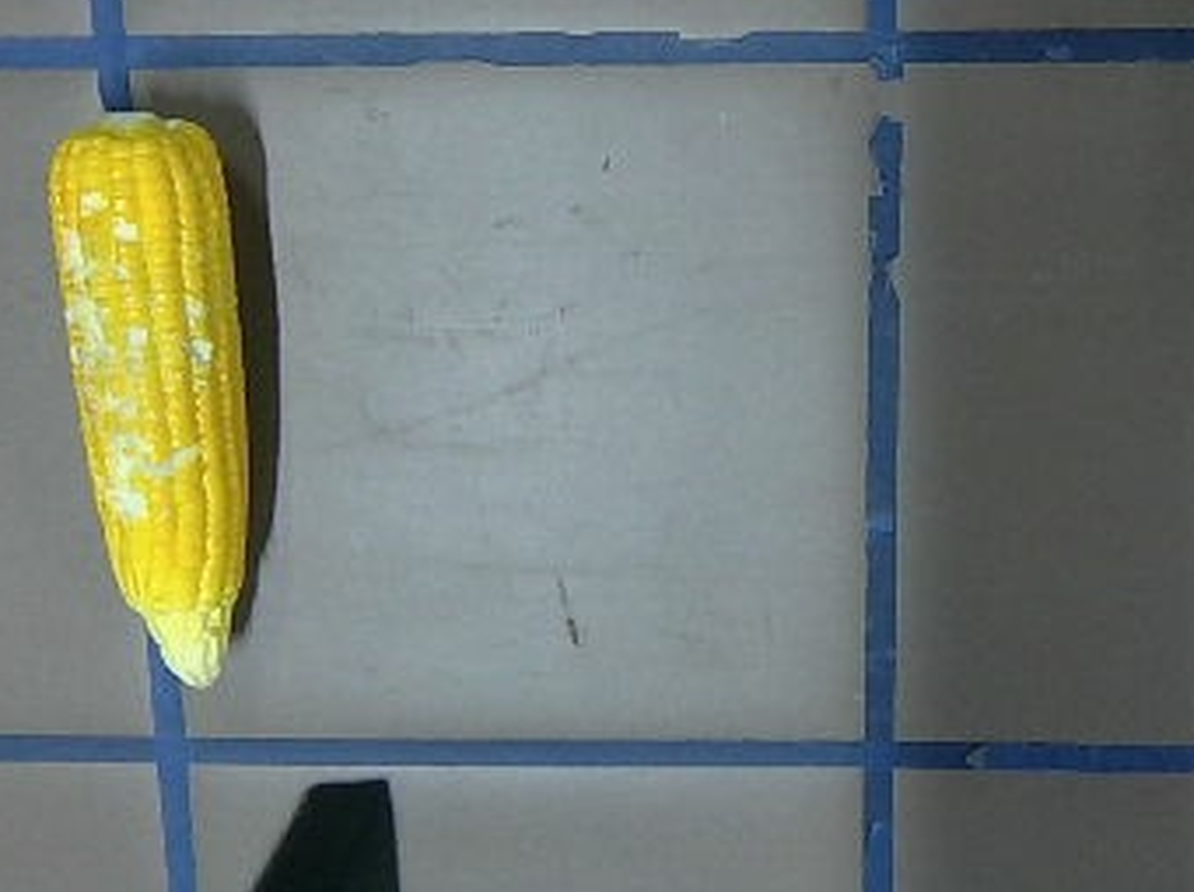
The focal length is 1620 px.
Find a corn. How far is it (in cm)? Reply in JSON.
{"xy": [138, 208], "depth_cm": 45.7}
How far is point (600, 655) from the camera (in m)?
0.54
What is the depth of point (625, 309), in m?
0.51
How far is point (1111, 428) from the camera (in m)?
0.52
